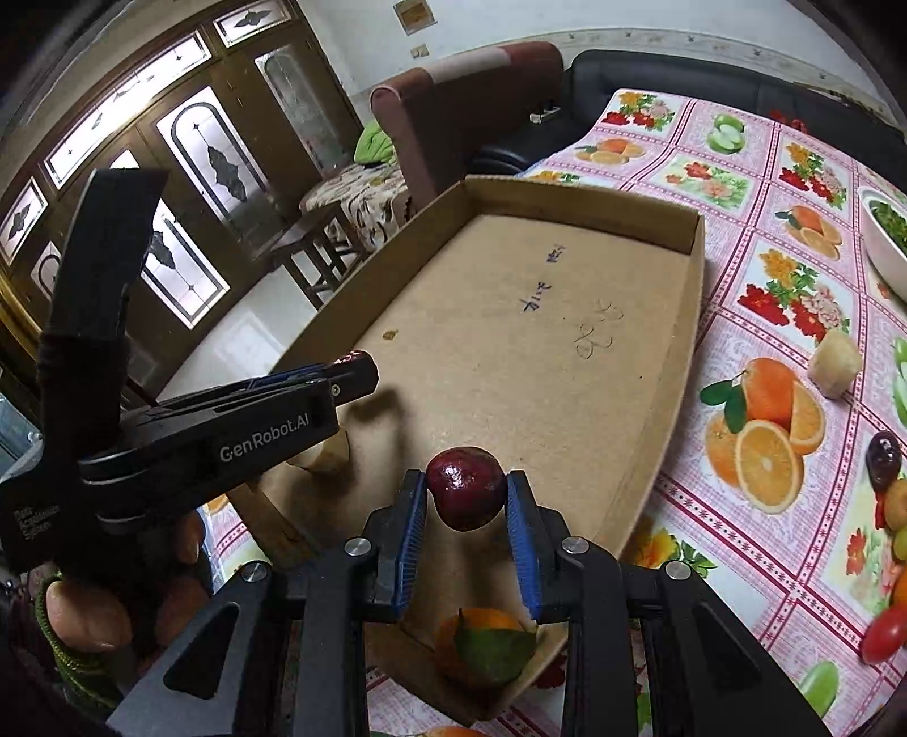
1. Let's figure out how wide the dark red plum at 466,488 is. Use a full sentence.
The dark red plum at 466,488 has a width of 2.6 centimeters.
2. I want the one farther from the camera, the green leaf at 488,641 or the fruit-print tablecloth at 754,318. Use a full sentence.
Out of the green leaf at 488,641 and the fruit-print tablecloth at 754,318, the one further from the camera is the fruit-print tablecloth.
